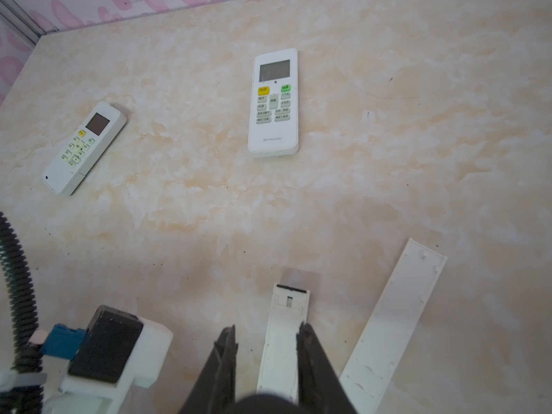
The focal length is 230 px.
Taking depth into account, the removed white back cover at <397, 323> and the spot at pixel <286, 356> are 0.090 metres apart.
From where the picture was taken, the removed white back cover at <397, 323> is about 0.185 metres away.
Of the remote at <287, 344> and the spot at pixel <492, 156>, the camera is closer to the remote at <287, 344>.
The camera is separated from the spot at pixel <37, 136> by 0.356 metres.
